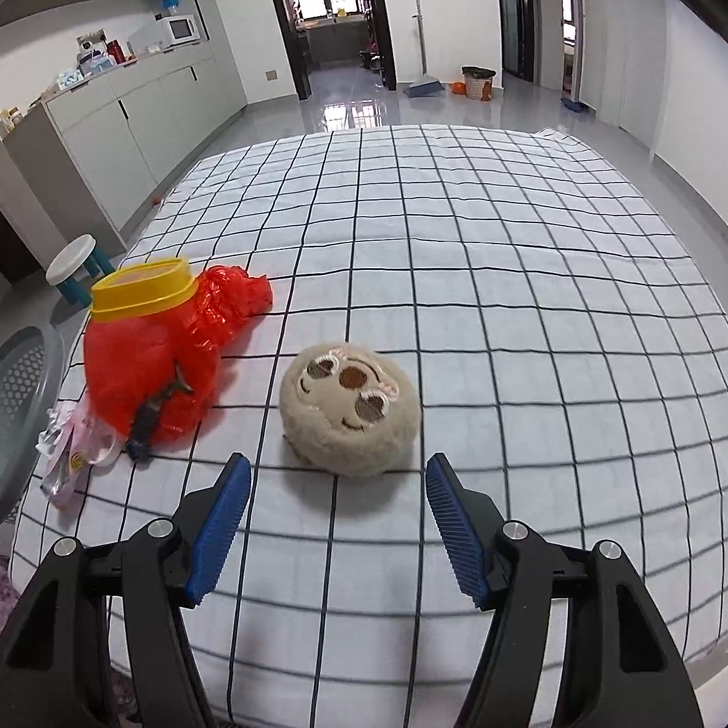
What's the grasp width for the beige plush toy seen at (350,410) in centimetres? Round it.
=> 7 centimeters
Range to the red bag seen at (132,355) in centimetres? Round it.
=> 18 centimeters
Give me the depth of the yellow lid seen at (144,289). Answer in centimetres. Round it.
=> 16 centimeters
